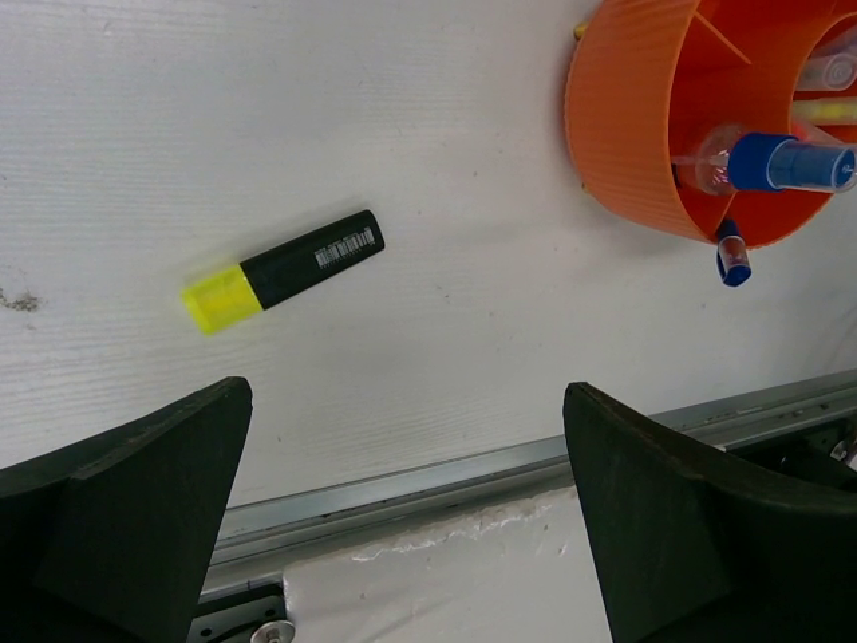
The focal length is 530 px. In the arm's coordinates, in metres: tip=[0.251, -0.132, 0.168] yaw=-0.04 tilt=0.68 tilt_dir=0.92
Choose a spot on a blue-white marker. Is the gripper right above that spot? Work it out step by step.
Blue-white marker: pixel (790, 164)
Spot straight below the gripper: (300, 280)
Offset right in the picture ≈ 0.172 m
Offset up in the picture ≈ 0.060 m
Picture right, in the arm's axes = (cos(yaw), sin(yaw)) = (cos(-0.04), sin(-0.04)) = (0.999, -0.040)
Picture up, in the arm's axes = (-sin(yaw), cos(yaw)) = (0.040, 0.999)
Move = offset right · picture right + offset up · picture up = 0.172 · (0.999, -0.040) + 0.060 · (0.040, 0.999) = (0.174, 0.053) m
Goal = tip + move = (0.251, -0.132) + (0.174, 0.053) = (0.425, -0.079) m
Distance to move = √(0.174² + 0.053²) = 0.182 m
Lined up (within 0.02 m)? 0.182 ≥ 0.02, so no
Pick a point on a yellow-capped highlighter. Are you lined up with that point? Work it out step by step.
Yellow-capped highlighter: pixel (285, 267)
Spot straight below the gripper: (300, 280)
Offset right in the picture ≈ -0.007 m
Offset up in the picture ≈ 0.008 m
Picture right, in the arm's axes = (cos(yaw), sin(yaw)) = (cos(-0.04), sin(-0.04)) = (0.999, -0.040)
Picture up, in the arm's axes = (-sin(yaw), cos(yaw)) = (0.040, 0.999)
Move = offset right · picture right + offset up · picture up = -0.007 · (0.999, -0.040) + 0.008 · (0.040, 0.999) = (-0.007, 0.008) m
Goal = tip + move = (0.251, -0.132) + (-0.007, 0.008) = (0.244, -0.124) m
Distance to move = √((-0.007)² + 0.008²) = 0.011 m
Lined up (within 0.02 m)? 0.011 < 0.02, so yes
